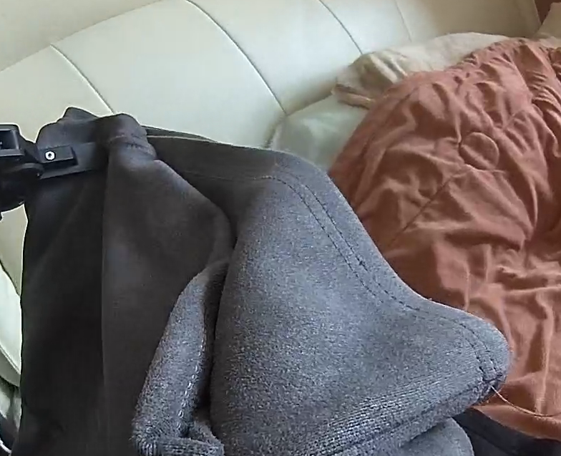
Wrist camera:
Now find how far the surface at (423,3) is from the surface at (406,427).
105.4 centimetres
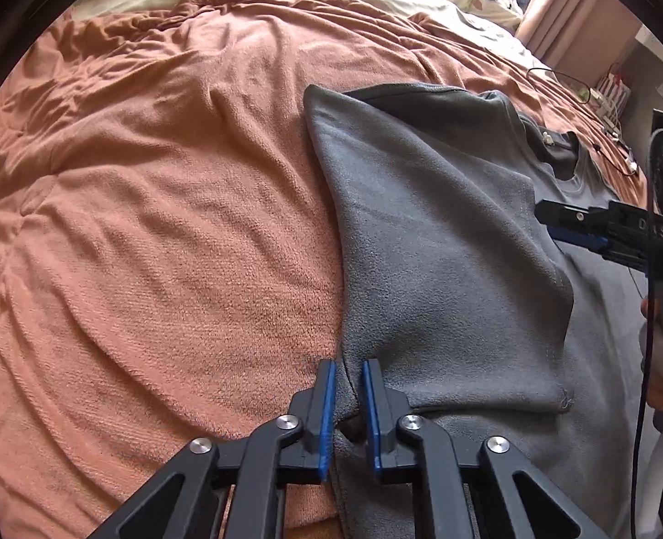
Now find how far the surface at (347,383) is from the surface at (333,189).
10.5 centimetres
